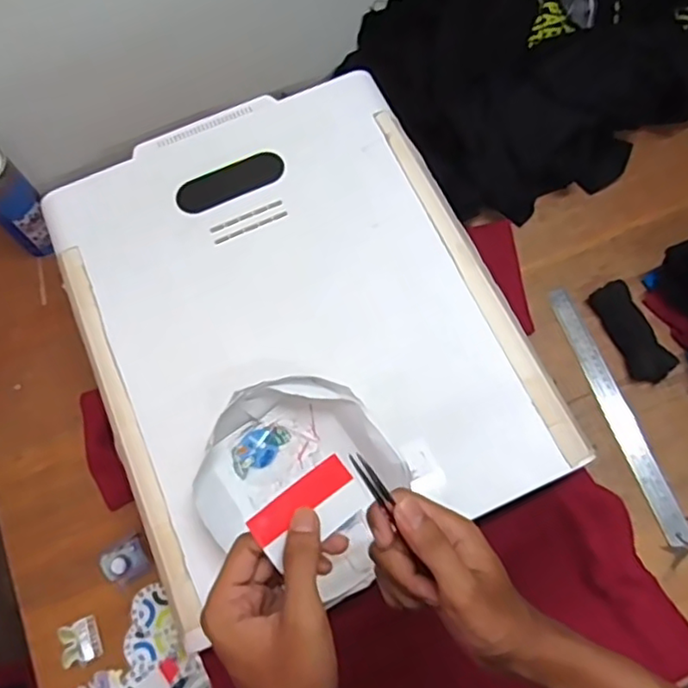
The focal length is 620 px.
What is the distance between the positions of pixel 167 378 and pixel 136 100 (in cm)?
45.6

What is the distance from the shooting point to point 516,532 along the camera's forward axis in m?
0.593

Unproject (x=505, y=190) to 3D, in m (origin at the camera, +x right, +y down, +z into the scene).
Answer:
(0.210, -0.200, 0.807)

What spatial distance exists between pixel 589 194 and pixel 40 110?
72.0 cm

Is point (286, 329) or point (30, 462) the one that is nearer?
point (286, 329)

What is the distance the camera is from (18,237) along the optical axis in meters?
0.816

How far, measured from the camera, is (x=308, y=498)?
0.385 m

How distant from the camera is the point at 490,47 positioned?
81.5cm

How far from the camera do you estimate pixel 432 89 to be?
0.817m

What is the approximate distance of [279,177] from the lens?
67.4 cm

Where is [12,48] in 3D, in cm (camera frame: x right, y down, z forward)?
(-39.1, -34.8, 73.2)

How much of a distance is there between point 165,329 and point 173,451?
12.3 cm

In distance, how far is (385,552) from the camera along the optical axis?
39.7 centimetres

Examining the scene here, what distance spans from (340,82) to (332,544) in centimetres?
53.8

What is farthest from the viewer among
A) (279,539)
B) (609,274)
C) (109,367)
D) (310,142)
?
(609,274)

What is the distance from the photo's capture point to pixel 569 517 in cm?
61.0

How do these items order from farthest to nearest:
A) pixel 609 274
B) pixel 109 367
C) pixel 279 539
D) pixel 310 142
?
pixel 609 274
pixel 310 142
pixel 109 367
pixel 279 539

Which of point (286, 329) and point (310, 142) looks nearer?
point (286, 329)

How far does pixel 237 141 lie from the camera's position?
693mm

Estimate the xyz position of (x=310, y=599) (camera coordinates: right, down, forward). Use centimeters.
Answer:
(-1.9, 14.3, 34.8)

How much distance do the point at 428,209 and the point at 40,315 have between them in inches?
21.08

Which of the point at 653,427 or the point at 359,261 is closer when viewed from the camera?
the point at 359,261

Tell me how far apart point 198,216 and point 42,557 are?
0.417 meters
